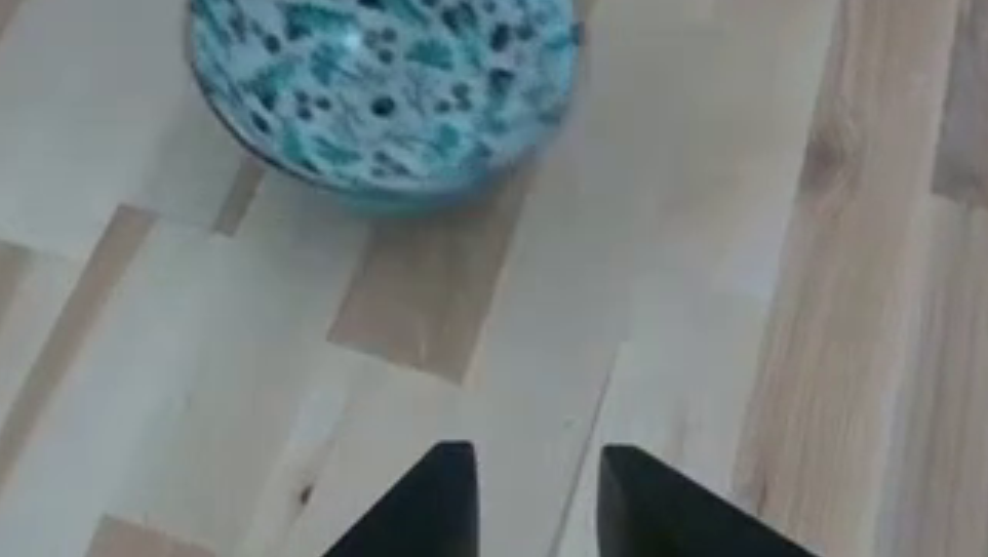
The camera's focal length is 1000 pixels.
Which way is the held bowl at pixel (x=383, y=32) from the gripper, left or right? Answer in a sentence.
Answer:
Measured against the claw, the held bowl at pixel (x=383, y=32) lies left.
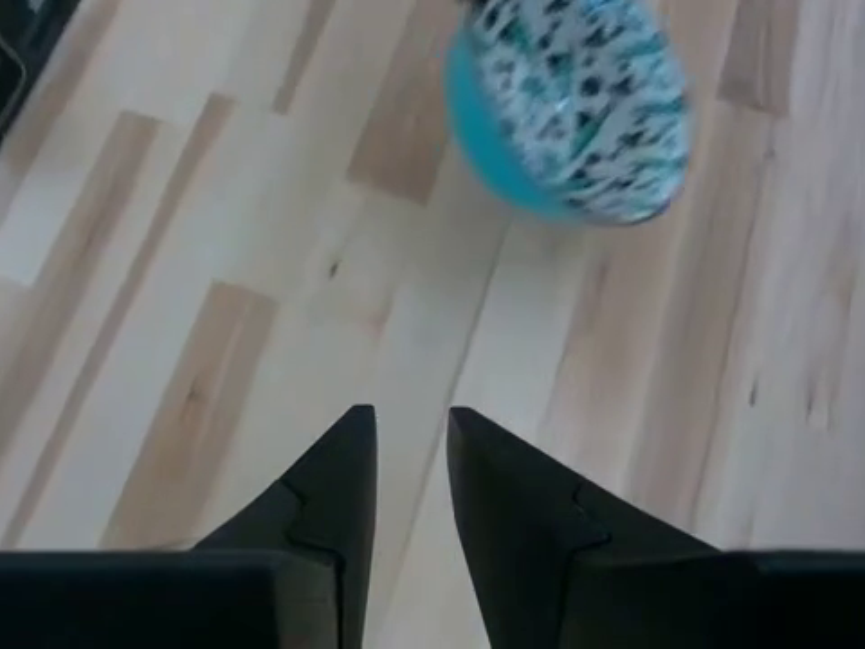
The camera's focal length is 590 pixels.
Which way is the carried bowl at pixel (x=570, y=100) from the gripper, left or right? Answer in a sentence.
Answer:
Measured against the claw, the carried bowl at pixel (x=570, y=100) lies right.
